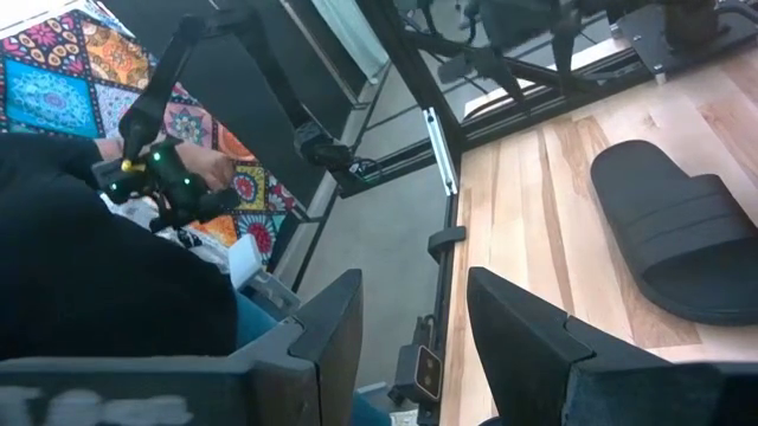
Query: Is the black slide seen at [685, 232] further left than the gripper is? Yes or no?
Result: No.
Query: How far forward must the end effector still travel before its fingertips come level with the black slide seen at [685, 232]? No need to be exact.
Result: Around 0.20 m.
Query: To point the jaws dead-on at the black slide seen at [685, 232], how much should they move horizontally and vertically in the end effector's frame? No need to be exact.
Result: Right by 0.25 m; down by 0.07 m.
